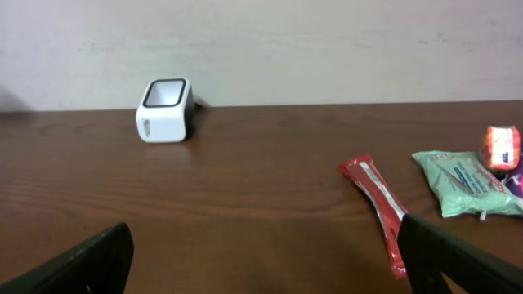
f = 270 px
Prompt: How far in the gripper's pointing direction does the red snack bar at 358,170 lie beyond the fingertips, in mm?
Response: I'd say 254 millimetres.

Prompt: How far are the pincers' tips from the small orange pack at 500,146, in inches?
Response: The gap is 15.1 inches.

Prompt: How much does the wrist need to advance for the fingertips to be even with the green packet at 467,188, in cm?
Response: Still 19.9 centimetres.

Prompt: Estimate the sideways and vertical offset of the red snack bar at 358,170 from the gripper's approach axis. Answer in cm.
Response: The in-plane displacement from the gripper axis to the red snack bar at 358,170 amounts to 13.8 centimetres to the right and 11.5 centimetres down.

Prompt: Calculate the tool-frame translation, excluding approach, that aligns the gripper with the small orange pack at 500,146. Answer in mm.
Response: Move 300 millimetres to the right and 66 millimetres down.

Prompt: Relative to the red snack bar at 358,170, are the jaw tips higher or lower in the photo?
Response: The jaw tips are lower in the photo.

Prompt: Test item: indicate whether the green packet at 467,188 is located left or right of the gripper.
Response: Right.

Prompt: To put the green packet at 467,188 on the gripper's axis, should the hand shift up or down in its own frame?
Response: In the gripper's frame, the vertical direction toward the green packet at 467,188 is down.

